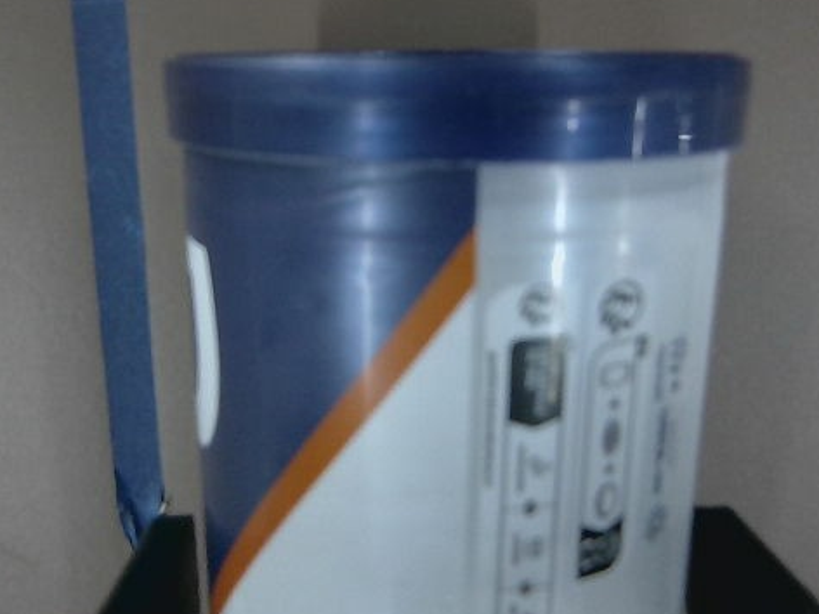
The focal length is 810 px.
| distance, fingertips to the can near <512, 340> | 0.088 metres |
